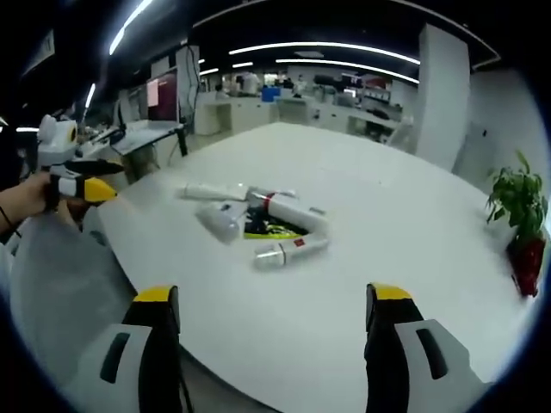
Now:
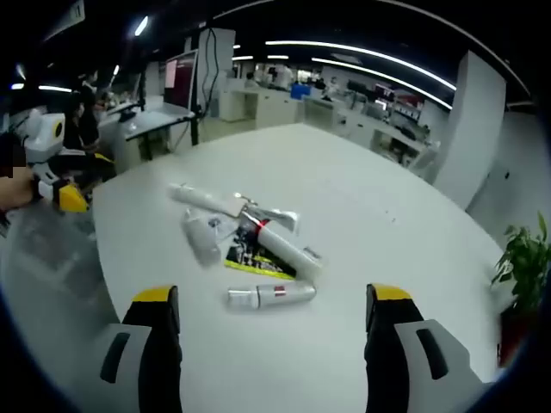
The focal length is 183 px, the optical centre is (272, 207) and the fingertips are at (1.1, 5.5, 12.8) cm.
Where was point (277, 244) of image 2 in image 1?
[285, 210]
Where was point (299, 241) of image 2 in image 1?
[303, 204]
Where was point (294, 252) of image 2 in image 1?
[301, 214]
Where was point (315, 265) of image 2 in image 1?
[323, 219]
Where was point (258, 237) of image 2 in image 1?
[268, 210]
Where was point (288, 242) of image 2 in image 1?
[295, 207]
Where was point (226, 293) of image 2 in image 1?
[253, 257]
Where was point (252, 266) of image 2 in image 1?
[269, 233]
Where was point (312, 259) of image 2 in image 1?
[319, 215]
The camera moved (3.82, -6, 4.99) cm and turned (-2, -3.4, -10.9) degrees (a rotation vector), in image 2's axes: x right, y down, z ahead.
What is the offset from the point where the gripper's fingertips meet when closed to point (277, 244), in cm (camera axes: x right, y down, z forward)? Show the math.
Match in image 1: (285, 210)
Lens distortion: small
Corrected for the turn = (285, 210) rotated by (2, 3.4, 10.9) degrees = (296, 207)
Parallax in y = 207 − 244 = -37 px
Pixels from centre = 207 − 207 = 0 px
Depth = (focal length × move down − pixels from centre × move ahead) ÷ parallax = (183 × (-6) − 0 × 4.99) ÷ (-37) = (-1098 − 0) ÷ (-37) = -1098 ÷ (-37) = 29.7 cm
Right of the camera = (x − centre x) × depth ÷ focal length = (277 − 272) × 29.7 ÷ 183 = 0.8 cm
Down from the camera = (y − centre y) × depth ÷ focal length = (244 − 207) × 29.7 ÷ 183 = 6.0 cm
Offset = (right, down, depth) − fingertips = (0.8, 6.0, 29.7) − (1.1, 5.5, 12.8) = (-0.3, 0.5, 16.9) cm
Between the fingers? no
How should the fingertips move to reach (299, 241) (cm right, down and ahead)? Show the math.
Match in image 1: (303, 204)
Lens distortion: small
Corrected for the turn = (303, 204) rotated by (2, 3.4, 10.9) degrees = (315, 205)
Parallax in y = 205 − 241 = -36 px
Pixels from centre = 205 − 207 = -2 px
Depth = (focal length × move down − pixels from centre × move ahead) ÷ parallax = (183 × (-6) − (-2) × 4.99) ÷ (-36) = (-1098 − (-9.98)) ÷ (-36) = -1088.02 ÷ (-36) = 30.2 cm
Right of the camera = (x − centre x) × depth ÷ focal length = (299 − 272) × 30.2 ÷ 183 = 4.5 cm
Down from the camera = (y − centre y) × depth ÷ focal length = (241 − 207) × 30.2 ÷ 183 = 5.6 cm
Offset = (right, down, depth) − fingertips = (4.5, 5.6, 30.2) − (1.1, 5.5, 12.8) = (3.4, 0.1, 17.4) cm
Between the fingers? no
